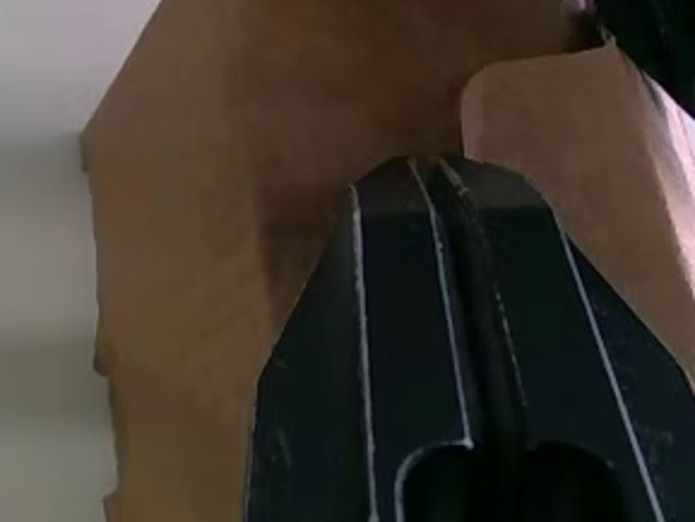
How far back from the lens is the spot at pixel (85,513), in mm? Reply in plain English. The spot at pixel (85,513) is at a depth of 131 mm.
The spot at pixel (539,309): more than 130 mm from the lens or not? True or false? false
What's the spatial distance between the spot at pixel (289,268) and the spot at pixel (198,388), in mm? Reply in plain English. The spot at pixel (289,268) and the spot at pixel (198,388) are 22 mm apart.
Is the spot at pixel (349,63) out past 240 mm from the camera? True or false? false
Give me the depth of the spot at pixel (198,388). Report lengths in mm. Reply in plain English. The range from the camera to the spot at pixel (198,388) is 108 mm.
camera distance: the spot at pixel (143,458) less than the spot at pixel (289,268)? True or false? false
The spot at pixel (448,111) — depth, in mm? Reply in plain English. The spot at pixel (448,111) is at a depth of 110 mm.
